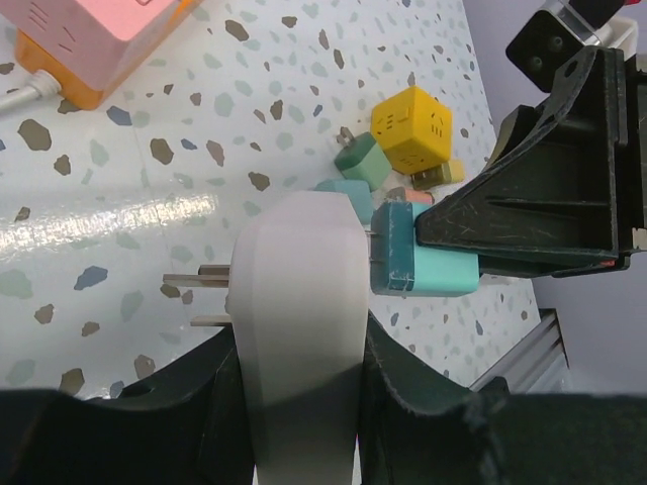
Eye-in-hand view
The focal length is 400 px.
How much farther from the viewer is the green plug at (362, 161) than the white socket block at (298, 292)? Report lengths in centimetres. Digits only.
Answer: 27.5
How much farther from the viewer is the spot at (353, 129) than the spot at (364, 390)? Report lengths in centimetres. Digits only.
Answer: 29.8
How much farther from the viewer is the spot at (551, 343) than the spot at (147, 105)? Report lengths in centimetres. Digits only.
Answer: 33.7
How much farther from the viewer is the yellow cube adapter at (409, 128) than the spot at (367, 440)? Report lengths in centimetres. Digits only.
Answer: 27.0
